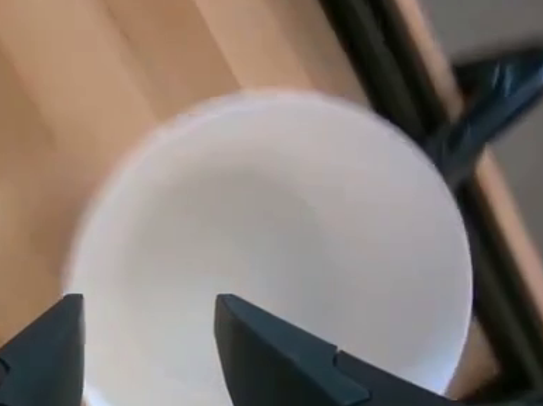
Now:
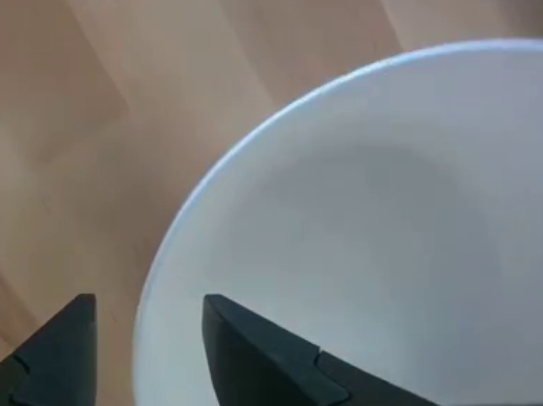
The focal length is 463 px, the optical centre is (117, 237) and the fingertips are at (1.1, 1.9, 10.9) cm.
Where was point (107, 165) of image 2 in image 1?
[43, 184]
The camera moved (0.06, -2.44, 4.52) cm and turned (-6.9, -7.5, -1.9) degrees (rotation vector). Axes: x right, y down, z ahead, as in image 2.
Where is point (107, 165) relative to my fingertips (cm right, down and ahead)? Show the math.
In image 1: (43, 184)
Lens distortion: small
Without the rotation = (43, 184) rotated by (6.9, 7.5, 1.9) degrees = (106, 126)
Shift in y = 126 − 165 = -39 px
Pixels from centre = 126 − 237 = -111 px
Depth = (focal length × move down − pixels from centre × move ahead) ÷ shift = (463 × (-2.44) − (-111) × 4.52) ÷ (-39) = (-1129.72 − (-501.72)) ÷ (-39) = -628 ÷ (-39) = 16.1 cm
Right of the camera = (x − centre x) × depth ÷ focal length = (107 − 117) × 16.1 ÷ 463 = -0.3 cm
Down from the camera = (y − centre y) × depth ÷ focal length = (165 − 237) × 16.1 ÷ 463 = -2.5 cm
From the fingertips = (right, down, depth) − fingertips = (-0.3, -2.5, 16.1) − (1.1, 1.9, 10.9) = (-1.4, -4.4, 5.2) cm
Between the fingers? no
